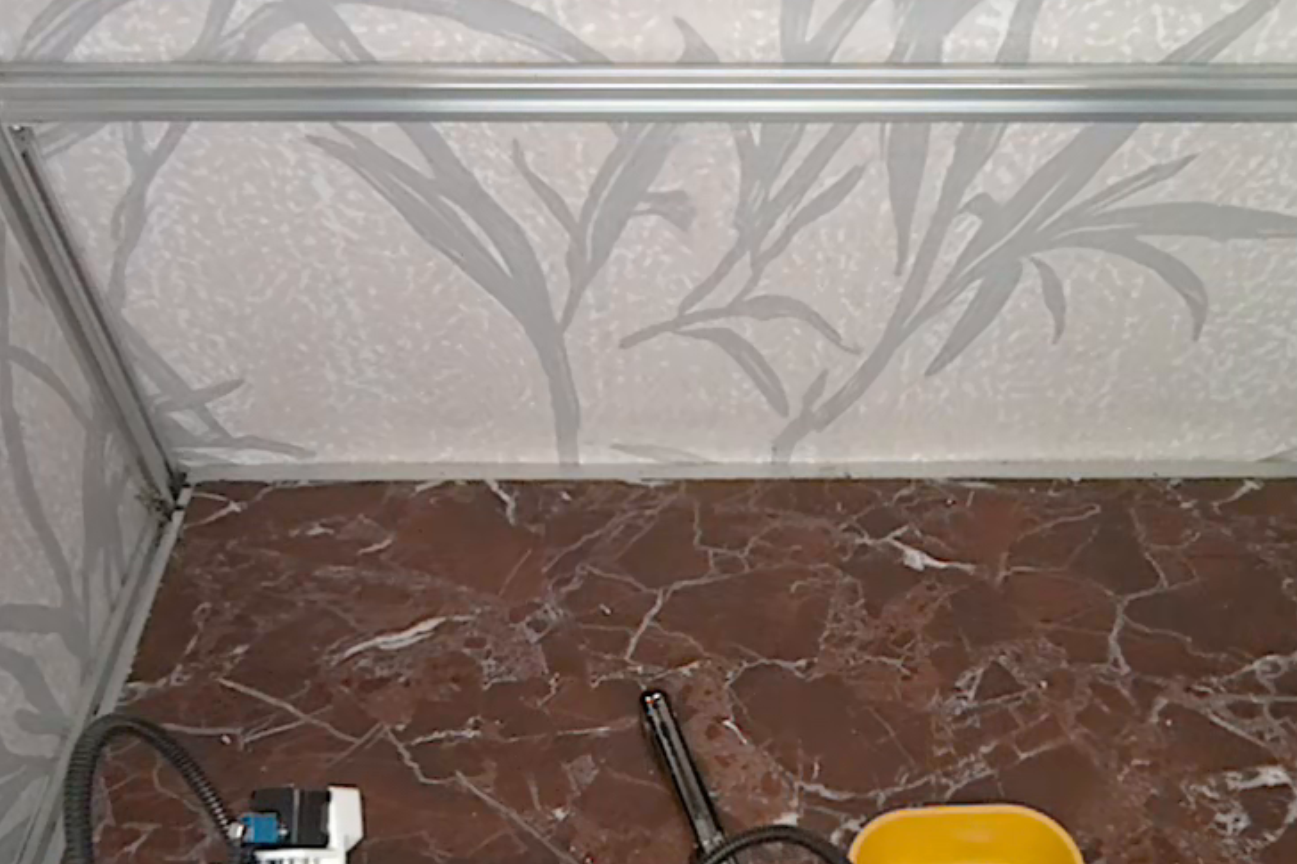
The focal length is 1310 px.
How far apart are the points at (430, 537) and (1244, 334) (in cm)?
75.7
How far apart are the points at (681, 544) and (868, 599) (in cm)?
17.9
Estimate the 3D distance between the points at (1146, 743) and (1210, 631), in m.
0.140
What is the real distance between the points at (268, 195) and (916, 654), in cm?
64.7
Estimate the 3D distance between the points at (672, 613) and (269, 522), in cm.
38.6
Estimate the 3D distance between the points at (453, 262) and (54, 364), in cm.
34.5
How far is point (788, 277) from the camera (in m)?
1.118
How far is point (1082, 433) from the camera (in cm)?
126.0
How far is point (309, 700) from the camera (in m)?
1.077
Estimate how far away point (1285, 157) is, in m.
1.040
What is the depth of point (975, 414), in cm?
123.6
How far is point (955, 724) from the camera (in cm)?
106.4
